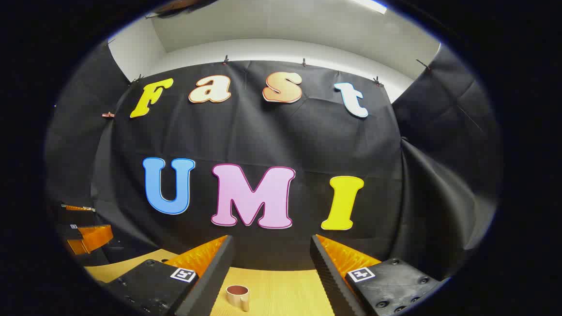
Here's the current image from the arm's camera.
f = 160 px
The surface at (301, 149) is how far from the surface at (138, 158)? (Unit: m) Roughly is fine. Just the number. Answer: 0.88
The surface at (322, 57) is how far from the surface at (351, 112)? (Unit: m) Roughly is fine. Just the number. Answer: 0.62
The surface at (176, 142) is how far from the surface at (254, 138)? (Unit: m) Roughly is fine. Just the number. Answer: 0.40
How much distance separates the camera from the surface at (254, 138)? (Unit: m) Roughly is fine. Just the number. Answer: 0.69
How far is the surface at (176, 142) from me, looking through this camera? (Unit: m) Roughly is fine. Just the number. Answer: 0.65
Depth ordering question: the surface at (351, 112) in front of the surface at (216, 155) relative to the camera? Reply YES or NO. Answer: NO
